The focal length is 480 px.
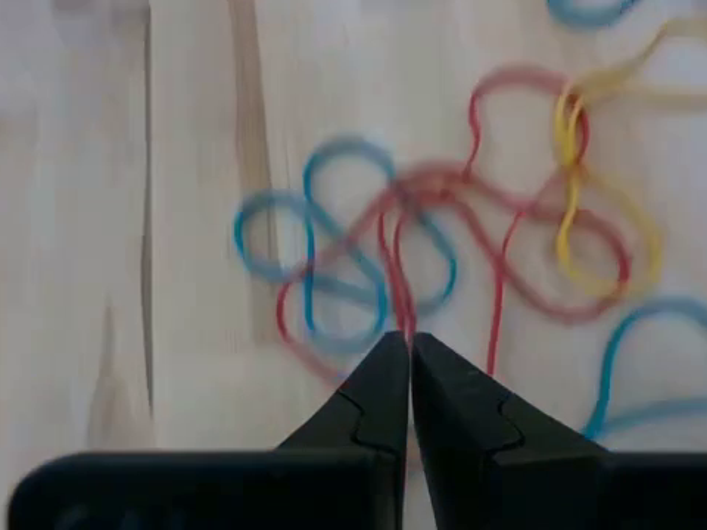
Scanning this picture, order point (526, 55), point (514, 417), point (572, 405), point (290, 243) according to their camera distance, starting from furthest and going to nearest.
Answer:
point (526, 55) > point (290, 243) > point (572, 405) > point (514, 417)

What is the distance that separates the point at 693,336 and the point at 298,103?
15.6cm

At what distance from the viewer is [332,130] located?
177 millimetres

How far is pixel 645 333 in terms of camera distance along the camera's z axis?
0.480 ft

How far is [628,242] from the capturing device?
157 mm

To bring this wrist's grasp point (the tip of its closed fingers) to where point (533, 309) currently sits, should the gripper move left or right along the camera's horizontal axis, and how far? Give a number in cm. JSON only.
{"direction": "right", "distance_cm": 4.5}

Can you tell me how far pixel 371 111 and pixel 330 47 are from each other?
3.5cm

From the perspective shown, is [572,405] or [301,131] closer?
[572,405]

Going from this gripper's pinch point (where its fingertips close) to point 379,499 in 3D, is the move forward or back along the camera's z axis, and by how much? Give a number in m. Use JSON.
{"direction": "back", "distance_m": 0.073}

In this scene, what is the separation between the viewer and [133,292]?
15.8 cm

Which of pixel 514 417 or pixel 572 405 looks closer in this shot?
pixel 514 417

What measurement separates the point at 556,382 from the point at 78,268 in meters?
0.159

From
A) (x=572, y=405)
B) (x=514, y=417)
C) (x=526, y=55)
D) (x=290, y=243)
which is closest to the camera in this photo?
(x=514, y=417)

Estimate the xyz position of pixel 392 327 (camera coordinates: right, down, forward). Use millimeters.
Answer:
(12, 20, 150)

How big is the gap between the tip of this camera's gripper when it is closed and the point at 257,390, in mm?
59

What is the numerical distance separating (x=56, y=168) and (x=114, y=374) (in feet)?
0.268

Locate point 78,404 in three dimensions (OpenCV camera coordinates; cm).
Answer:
(-8.4, 4.3, 14.6)

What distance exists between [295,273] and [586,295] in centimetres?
9.5

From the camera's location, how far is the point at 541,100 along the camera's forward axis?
0.177 metres

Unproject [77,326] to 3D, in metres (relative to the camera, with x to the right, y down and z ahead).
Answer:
(-0.089, 0.020, 0.155)

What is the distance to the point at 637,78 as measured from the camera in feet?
0.587

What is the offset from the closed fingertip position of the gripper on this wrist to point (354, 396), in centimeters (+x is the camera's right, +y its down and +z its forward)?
(-1.3, 0.0, -3.6)

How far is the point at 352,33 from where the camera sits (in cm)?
19.2

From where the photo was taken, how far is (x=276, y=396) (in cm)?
14.4

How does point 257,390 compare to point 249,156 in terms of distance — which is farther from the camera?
point 249,156

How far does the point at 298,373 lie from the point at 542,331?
77 mm

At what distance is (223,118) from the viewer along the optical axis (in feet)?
0.591
